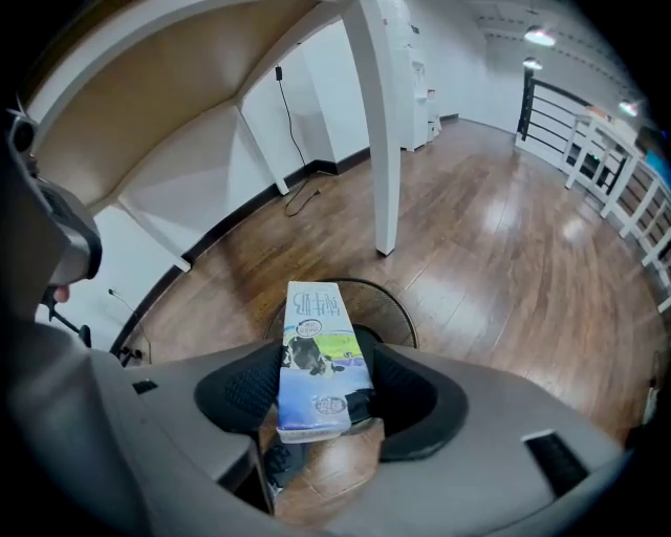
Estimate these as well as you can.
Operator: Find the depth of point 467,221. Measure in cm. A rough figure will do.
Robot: 58 cm
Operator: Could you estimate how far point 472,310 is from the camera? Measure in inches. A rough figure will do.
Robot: 16 in
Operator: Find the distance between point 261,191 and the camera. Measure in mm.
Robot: 1042 mm
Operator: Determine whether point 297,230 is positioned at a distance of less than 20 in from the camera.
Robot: no
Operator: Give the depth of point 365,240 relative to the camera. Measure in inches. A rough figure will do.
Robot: 26 in
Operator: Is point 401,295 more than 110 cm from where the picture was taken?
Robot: no
